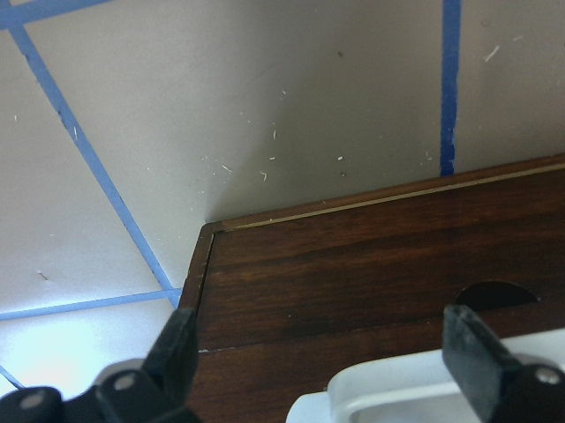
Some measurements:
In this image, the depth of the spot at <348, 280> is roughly 9 in.
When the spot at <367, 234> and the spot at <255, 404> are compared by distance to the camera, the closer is the spot at <255, 404>.
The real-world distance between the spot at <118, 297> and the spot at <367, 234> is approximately 10 in.
